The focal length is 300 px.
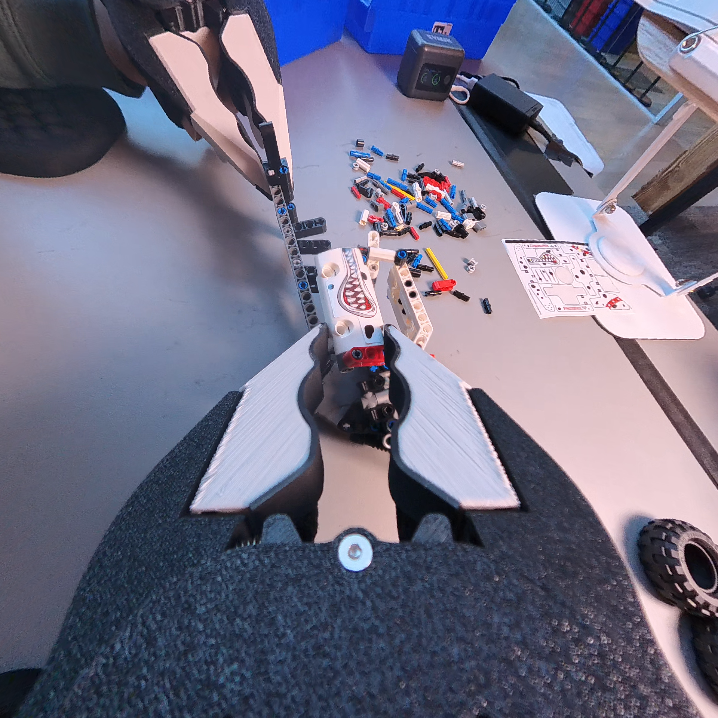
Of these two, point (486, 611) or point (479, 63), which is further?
point (479, 63)

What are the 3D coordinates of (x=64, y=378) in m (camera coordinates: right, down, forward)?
(-0.180, 0.012, 0.184)

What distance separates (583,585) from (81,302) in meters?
0.286

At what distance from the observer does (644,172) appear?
2233 millimetres

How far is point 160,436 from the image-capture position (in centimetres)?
18.3

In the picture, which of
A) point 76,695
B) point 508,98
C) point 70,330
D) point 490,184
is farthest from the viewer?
point 508,98

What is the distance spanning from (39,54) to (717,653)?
2.023 ft

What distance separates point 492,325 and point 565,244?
0.180 meters

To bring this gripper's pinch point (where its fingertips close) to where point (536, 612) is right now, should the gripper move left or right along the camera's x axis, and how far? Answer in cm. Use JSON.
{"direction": "right", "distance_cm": 2.6}

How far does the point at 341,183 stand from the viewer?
1.064 feet

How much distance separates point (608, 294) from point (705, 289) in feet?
7.038

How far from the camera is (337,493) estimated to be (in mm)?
193

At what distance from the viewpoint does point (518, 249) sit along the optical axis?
0.345 meters

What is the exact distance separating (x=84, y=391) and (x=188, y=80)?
0.204m

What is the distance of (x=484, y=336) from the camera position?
0.279 metres

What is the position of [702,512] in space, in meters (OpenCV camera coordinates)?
(0.286, 0.127, 0.251)

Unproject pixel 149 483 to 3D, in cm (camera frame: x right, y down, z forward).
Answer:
(-4.6, 2.8, 6.7)

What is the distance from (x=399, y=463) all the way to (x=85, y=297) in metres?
0.251

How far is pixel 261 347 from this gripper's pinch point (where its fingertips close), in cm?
10.1

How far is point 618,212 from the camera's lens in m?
0.430

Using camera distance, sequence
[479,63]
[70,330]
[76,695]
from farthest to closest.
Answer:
[479,63], [70,330], [76,695]

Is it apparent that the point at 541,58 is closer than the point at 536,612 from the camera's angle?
No

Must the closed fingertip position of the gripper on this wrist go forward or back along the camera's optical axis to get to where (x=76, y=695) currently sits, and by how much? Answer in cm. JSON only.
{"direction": "back", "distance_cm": 11.4}

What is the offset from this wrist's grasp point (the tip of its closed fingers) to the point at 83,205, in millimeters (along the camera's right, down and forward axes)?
(-219, -108, 86)

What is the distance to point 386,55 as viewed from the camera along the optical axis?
48.4 centimetres

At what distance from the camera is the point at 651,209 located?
191.8cm

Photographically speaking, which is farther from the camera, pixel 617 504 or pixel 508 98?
pixel 508 98
